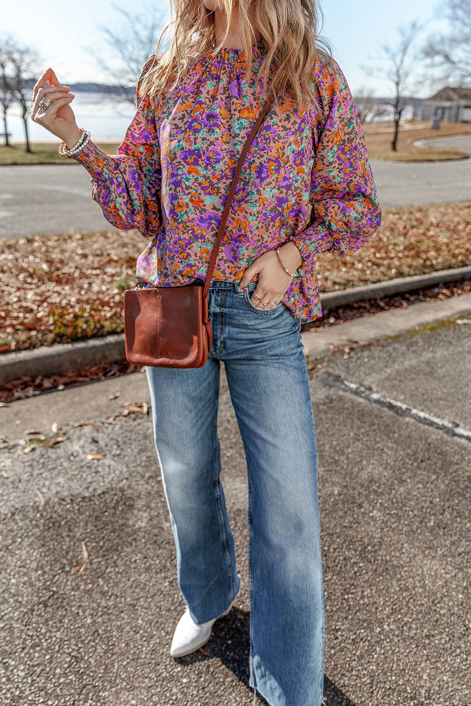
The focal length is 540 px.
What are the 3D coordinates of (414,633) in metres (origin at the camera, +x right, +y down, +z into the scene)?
(0.61, 0.96, 1.81)

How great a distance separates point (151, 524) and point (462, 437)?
5.80 ft

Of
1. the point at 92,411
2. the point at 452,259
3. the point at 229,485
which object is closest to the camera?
the point at 229,485

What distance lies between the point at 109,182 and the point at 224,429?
69.6 inches

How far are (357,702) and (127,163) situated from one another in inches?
68.5

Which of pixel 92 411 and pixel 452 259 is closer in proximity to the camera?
pixel 92 411

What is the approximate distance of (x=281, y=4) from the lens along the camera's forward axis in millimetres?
1332

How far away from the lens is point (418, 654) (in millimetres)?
1744

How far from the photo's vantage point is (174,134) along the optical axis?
4.61 feet

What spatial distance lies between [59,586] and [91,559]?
0.54ft

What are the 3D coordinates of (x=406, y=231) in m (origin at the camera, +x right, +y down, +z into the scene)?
(2.44, -1.72, 7.75)

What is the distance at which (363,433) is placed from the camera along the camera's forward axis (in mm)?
2984

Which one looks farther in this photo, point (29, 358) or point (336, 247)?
point (29, 358)

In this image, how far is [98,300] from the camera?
4.43 meters

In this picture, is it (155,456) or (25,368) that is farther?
(25,368)

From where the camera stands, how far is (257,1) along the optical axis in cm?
135

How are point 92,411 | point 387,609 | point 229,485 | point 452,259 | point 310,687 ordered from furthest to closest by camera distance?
1. point 452,259
2. point 92,411
3. point 229,485
4. point 387,609
5. point 310,687

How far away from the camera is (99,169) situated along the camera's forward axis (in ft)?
4.89

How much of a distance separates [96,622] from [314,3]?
2014mm

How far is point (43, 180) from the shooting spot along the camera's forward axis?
1447cm

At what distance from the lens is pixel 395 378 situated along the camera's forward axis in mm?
3634

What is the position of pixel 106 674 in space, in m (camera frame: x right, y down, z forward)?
(-0.41, 1.02, 1.67)

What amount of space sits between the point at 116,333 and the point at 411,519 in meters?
2.39
